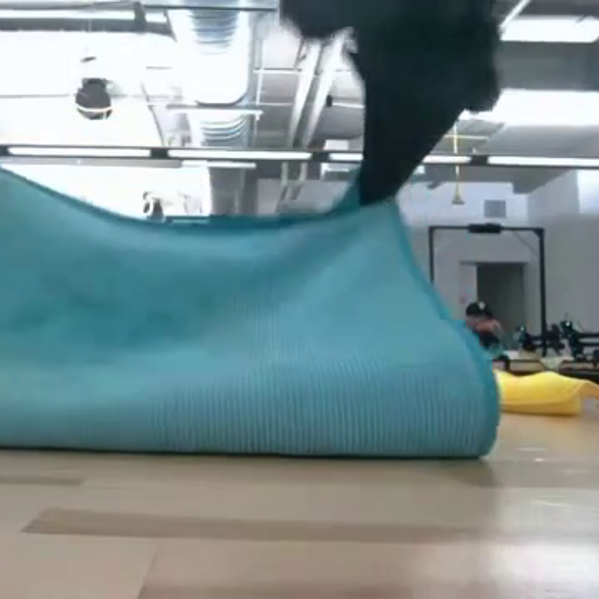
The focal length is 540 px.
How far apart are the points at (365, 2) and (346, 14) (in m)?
0.014
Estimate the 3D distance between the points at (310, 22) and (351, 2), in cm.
2.8
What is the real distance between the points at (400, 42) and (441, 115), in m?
0.041
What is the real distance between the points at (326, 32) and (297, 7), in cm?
3.6
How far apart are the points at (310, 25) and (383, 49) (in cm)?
8.1
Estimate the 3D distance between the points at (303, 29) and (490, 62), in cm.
10.7
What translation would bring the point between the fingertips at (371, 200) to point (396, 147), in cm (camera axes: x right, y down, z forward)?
0.7, -2.3, -2.0
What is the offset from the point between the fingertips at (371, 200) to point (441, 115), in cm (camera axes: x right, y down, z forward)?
2.6, -3.6, -2.9
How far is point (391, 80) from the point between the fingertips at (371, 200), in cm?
6.0
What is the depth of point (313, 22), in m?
0.309
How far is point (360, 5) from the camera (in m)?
0.292
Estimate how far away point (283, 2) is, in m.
0.286
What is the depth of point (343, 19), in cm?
30.6
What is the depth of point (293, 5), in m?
0.284
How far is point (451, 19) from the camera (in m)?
0.235
